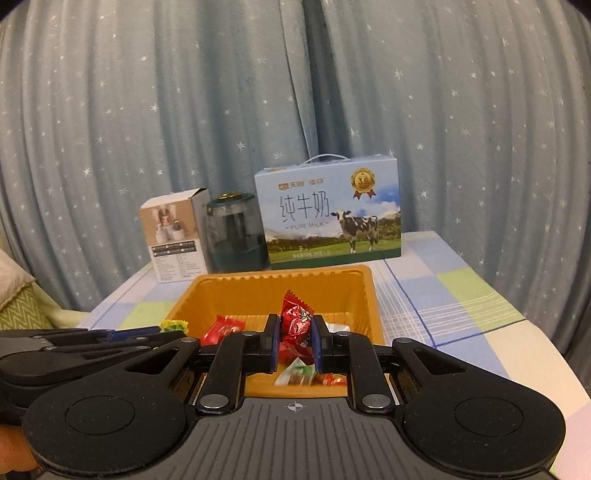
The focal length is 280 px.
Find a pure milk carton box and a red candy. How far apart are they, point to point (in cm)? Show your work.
Pure milk carton box: pixel (335, 212), depth ≈ 52.4 cm
Red candy: pixel (226, 325), depth ≈ 36.7 cm
Difference in the image plane ≈ 25.0 cm
Depth difference = 52.4 - 36.7 = 15.7 cm
Total distance = √(difference in the image plane² + depth difference²) = √(25.0² + 15.7²) = 29.5 cm
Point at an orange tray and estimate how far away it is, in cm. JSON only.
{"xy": [341, 294], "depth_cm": 39.4}
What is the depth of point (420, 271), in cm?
48.5
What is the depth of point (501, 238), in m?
0.778
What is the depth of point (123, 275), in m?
0.873
